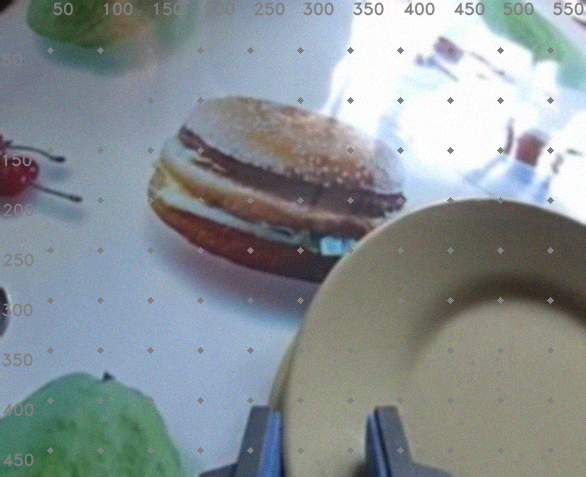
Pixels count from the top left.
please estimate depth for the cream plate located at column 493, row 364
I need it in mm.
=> Approximately 147 mm.
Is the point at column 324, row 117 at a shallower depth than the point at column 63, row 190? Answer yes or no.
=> No.
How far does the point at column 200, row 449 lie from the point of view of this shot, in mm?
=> Approximately 142 mm.
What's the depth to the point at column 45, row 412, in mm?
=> Approximately 137 mm.
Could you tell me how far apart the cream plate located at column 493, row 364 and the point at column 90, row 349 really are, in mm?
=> Approximately 115 mm.
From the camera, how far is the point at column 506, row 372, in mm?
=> Approximately 146 mm.
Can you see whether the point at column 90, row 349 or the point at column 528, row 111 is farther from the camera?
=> The point at column 528, row 111.
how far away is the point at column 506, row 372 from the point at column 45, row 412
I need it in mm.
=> Approximately 130 mm.
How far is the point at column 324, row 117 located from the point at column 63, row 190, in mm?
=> Approximately 110 mm.
